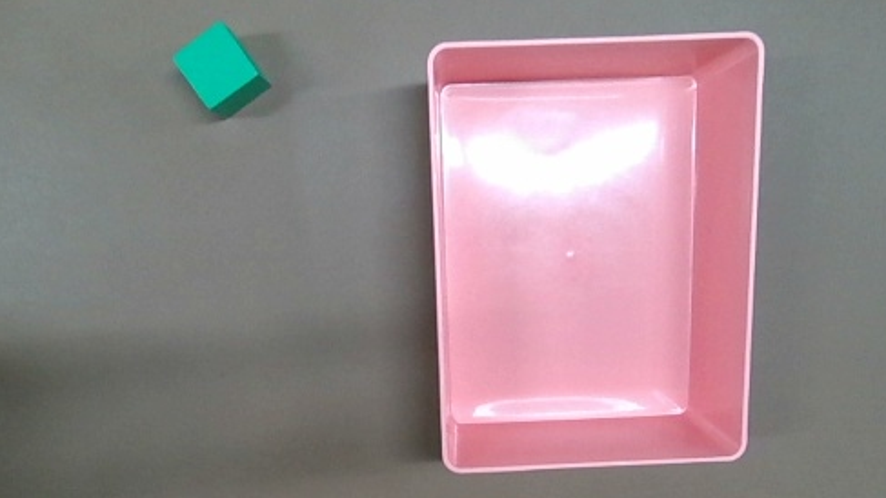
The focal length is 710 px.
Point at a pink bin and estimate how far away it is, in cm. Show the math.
Position in the image: (726, 262)
Opposite edges: (594, 40), (608, 463)
Span in pixels = √((608 - 594)² + (463 - 40)²) = 423 px
Actual span ≈ 32.6 cm
Depth = focal length · actual span / span in pixels = 710 · 32.6 / 423 = 54.7 cm
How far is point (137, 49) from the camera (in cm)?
58.3
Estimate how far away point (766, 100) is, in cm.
59.6
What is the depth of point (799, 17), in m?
0.58
